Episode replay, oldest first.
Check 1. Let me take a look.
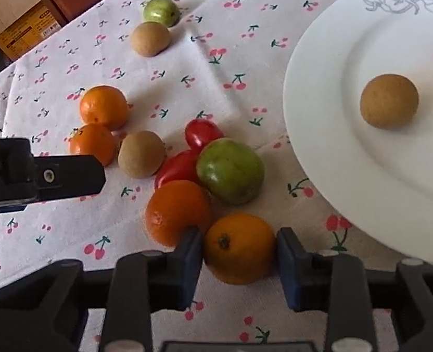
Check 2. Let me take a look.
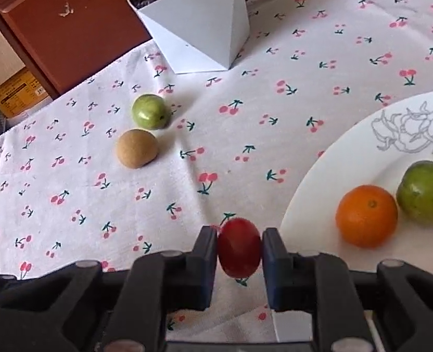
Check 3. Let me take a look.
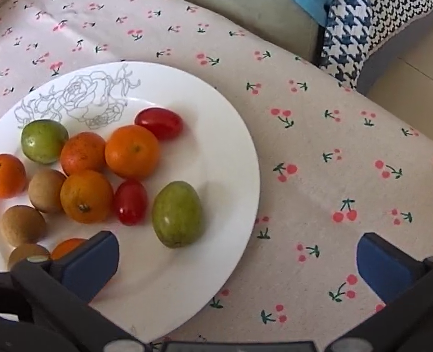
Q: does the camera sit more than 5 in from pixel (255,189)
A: Yep.
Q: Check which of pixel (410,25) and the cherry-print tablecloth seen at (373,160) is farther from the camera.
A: pixel (410,25)
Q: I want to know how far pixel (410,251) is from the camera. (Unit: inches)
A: 7.8
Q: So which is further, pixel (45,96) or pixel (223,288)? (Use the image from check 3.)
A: pixel (45,96)
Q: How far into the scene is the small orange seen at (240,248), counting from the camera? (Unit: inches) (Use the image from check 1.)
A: 5.2
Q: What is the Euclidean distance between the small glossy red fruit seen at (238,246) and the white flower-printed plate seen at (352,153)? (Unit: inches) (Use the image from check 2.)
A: 3.9
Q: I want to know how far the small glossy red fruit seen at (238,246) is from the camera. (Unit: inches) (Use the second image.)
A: 5.3
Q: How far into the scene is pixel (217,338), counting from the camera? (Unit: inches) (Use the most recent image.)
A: 7.4
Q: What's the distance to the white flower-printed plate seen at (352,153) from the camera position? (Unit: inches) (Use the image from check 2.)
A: 7.8
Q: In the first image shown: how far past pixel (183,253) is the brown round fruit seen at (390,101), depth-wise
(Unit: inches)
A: 1.9
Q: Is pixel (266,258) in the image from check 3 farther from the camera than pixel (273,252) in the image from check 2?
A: Yep.
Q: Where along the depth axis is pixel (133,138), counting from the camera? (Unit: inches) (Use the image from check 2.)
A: 10.3
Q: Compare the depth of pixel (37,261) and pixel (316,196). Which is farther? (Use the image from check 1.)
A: pixel (37,261)
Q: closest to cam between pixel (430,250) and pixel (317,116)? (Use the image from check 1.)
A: pixel (430,250)
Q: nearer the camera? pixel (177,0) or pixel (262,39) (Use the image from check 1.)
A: pixel (262,39)
